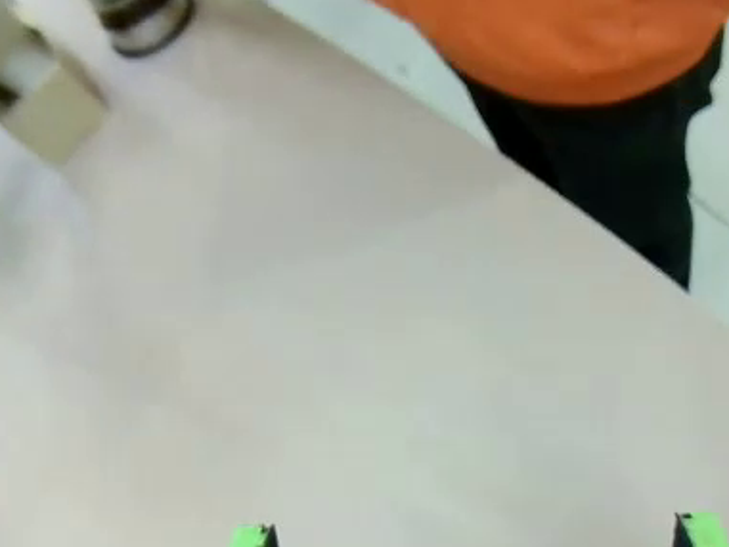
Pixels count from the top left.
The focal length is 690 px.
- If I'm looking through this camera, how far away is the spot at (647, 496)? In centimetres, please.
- The distance from the camera to the spot at (647, 496) is 41.6 centimetres.
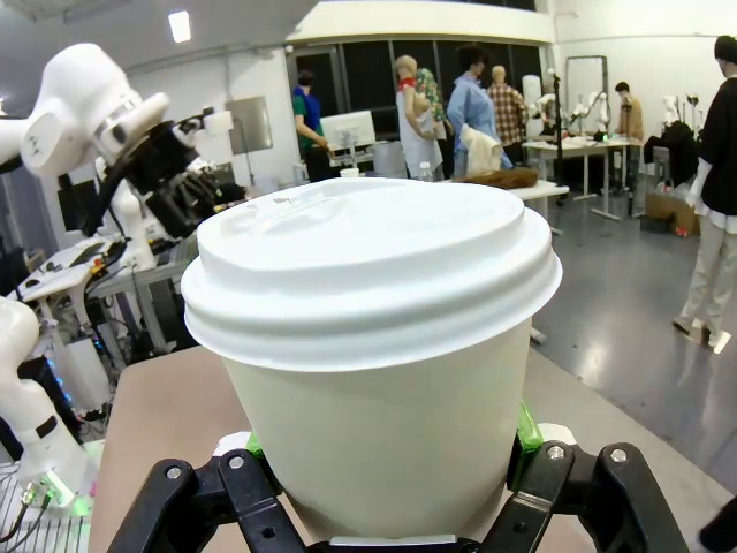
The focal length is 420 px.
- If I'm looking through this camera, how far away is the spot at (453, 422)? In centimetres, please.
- The distance from the camera to the spot at (453, 422) is 7.8 centimetres.
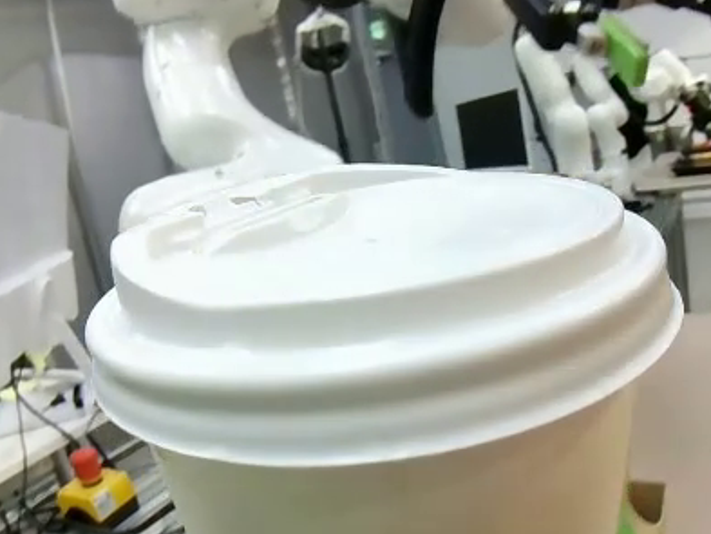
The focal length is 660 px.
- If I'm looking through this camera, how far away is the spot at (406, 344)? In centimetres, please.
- The distance from the camera to the spot at (406, 344) is 6.7 centimetres.
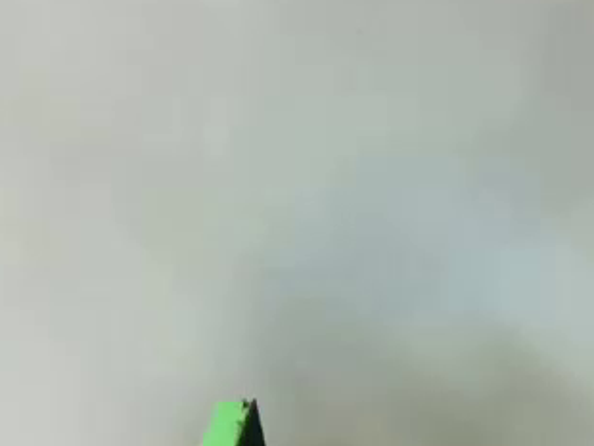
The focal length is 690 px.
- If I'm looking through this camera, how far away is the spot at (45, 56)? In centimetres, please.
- The distance from the camera to the spot at (45, 56) is 26.4 centimetres.
